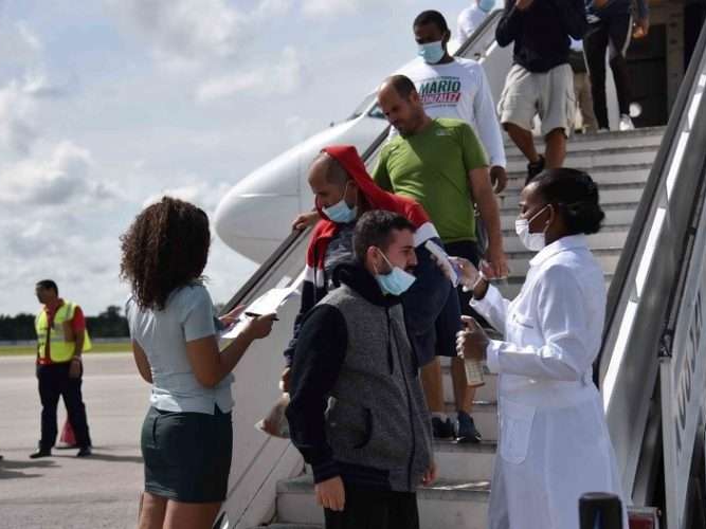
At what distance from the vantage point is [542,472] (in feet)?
10.6

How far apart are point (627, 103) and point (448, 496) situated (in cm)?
522

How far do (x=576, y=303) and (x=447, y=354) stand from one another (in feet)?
5.18

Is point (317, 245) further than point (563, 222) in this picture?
Yes

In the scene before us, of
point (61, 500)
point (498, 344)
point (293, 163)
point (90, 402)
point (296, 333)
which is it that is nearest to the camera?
point (498, 344)

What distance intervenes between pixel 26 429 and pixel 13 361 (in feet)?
96.5

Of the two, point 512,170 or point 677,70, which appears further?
point 677,70

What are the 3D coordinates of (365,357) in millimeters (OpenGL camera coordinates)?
(37, -271, -3272)

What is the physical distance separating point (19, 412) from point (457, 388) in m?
14.0

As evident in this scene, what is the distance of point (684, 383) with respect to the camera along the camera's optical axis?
4.85 m

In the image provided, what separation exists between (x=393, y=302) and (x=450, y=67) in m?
2.85

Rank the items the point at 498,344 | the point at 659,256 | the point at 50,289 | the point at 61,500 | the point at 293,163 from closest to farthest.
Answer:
1. the point at 498,344
2. the point at 659,256
3. the point at 61,500
4. the point at 293,163
5. the point at 50,289

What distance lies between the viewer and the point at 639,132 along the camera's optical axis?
336 inches

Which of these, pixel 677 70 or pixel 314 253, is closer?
pixel 314 253

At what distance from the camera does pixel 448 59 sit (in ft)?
19.7

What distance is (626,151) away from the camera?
27.2ft

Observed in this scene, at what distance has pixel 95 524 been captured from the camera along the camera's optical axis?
710cm

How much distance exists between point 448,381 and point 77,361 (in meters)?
6.36

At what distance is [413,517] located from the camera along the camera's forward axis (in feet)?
11.0

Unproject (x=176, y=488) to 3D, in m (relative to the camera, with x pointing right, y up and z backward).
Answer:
(-0.55, -0.70, -3.47)

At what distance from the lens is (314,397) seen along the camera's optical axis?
3169 millimetres

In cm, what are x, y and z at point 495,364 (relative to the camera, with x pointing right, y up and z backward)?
(42, -29, -327)

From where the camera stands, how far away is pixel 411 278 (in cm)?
334
